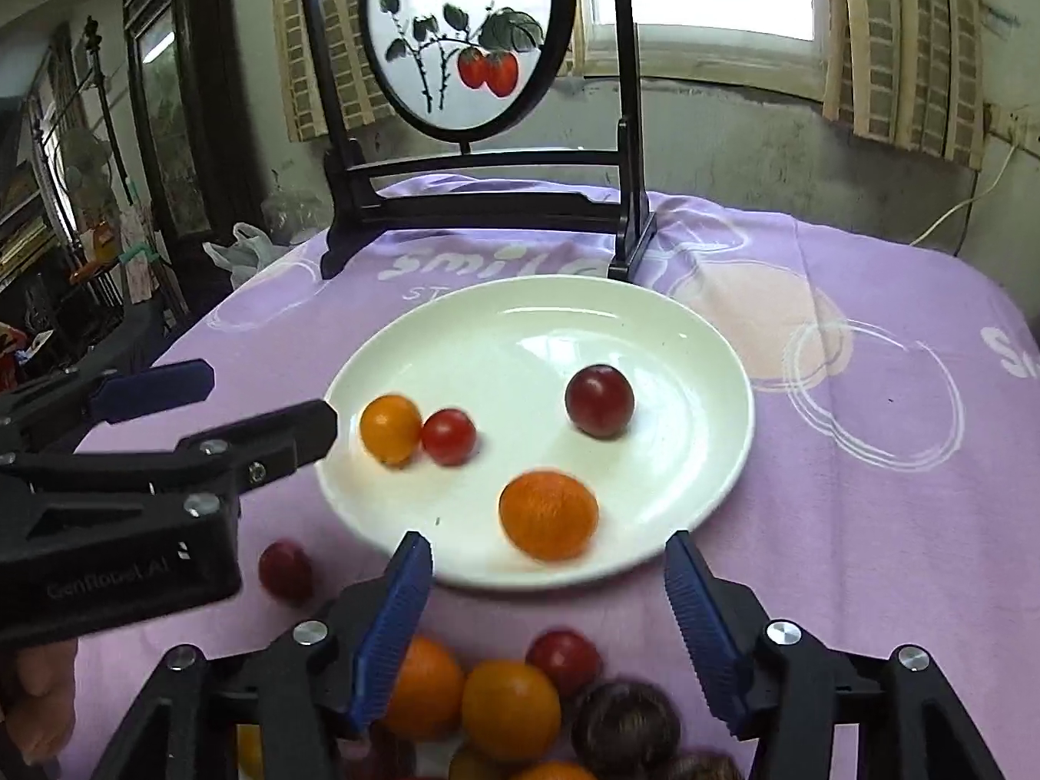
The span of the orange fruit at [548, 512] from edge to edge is 4.3 centimeters.
